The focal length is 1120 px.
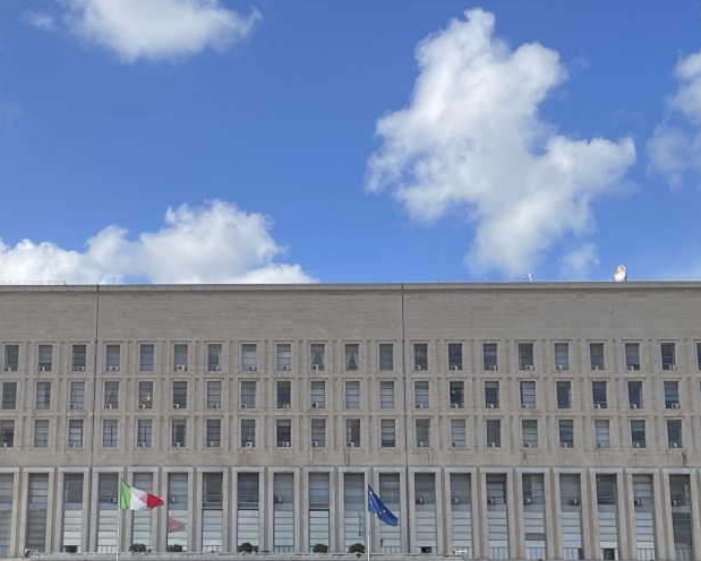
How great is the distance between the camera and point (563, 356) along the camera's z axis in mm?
62533

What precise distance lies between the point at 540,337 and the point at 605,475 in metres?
8.18

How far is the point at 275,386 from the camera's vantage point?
201 ft

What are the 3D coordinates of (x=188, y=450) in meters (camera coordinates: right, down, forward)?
(-8.76, 9.25, 59.78)

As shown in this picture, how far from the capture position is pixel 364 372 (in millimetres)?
61619

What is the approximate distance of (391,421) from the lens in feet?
201

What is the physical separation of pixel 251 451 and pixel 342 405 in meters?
5.58

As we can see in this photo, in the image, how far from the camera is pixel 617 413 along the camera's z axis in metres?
61.6

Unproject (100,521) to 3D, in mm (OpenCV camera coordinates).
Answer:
(-13321, 12897, 58232)

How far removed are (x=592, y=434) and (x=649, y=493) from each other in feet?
13.9

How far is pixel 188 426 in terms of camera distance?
198 feet

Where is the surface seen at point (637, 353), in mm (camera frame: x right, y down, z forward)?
(15615, 4065, 62694)

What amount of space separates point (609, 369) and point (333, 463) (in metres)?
16.0

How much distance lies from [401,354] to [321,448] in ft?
22.5

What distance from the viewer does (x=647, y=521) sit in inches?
2372

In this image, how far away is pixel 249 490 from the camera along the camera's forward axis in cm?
5953

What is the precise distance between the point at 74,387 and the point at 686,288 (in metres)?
34.2

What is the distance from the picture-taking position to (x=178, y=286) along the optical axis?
204ft
